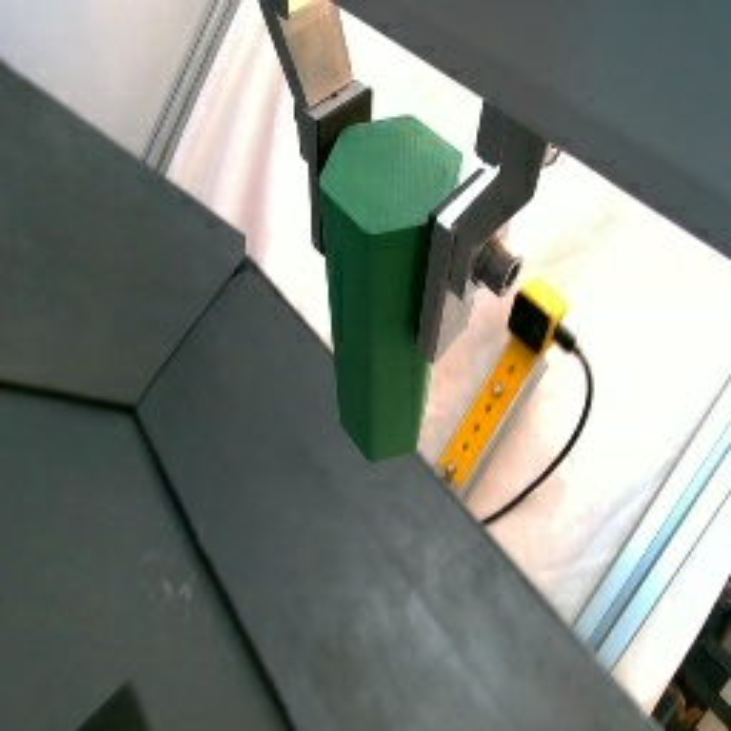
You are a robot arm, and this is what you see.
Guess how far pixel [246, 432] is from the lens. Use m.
0.448 m
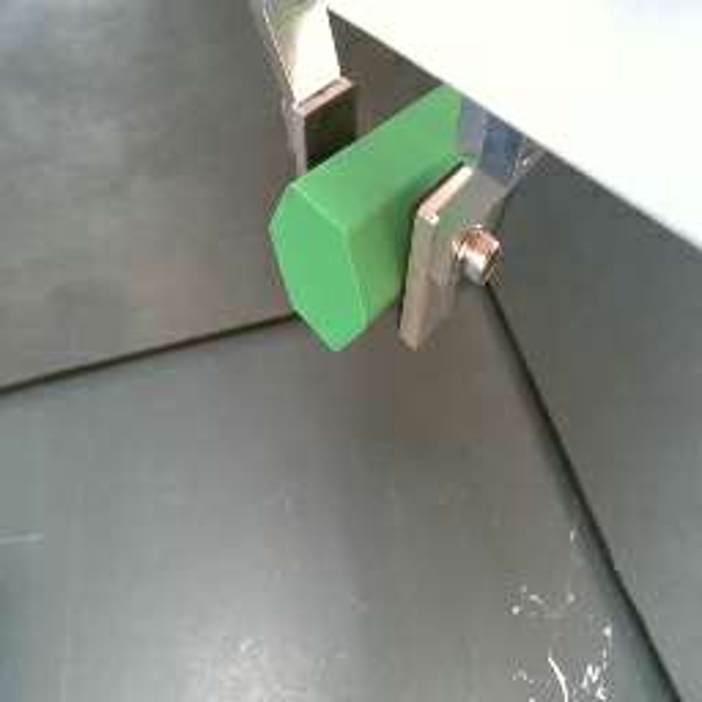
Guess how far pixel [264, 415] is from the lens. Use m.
0.242 m
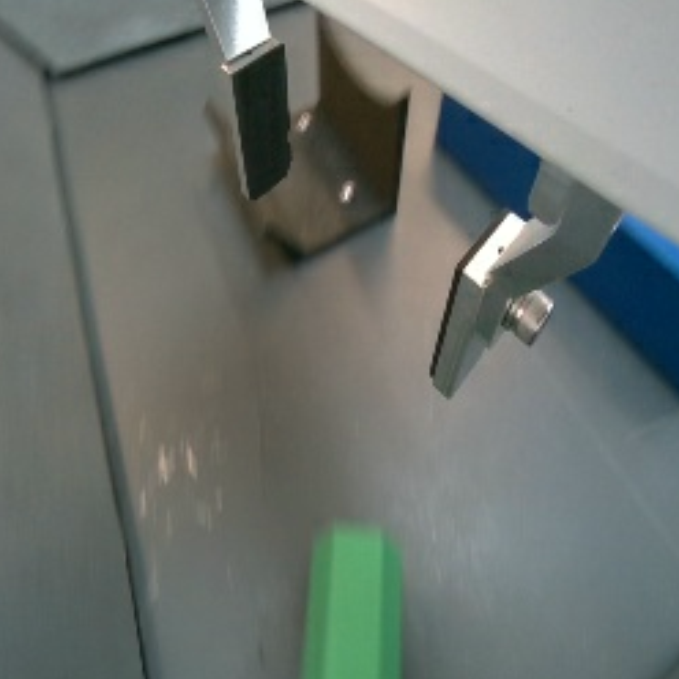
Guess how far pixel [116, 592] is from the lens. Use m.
0.194 m
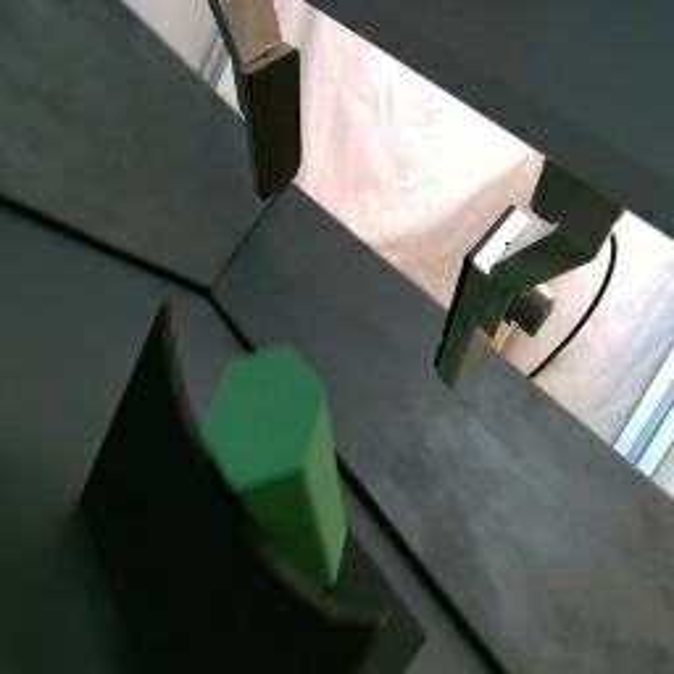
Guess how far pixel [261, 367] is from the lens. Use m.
0.142 m
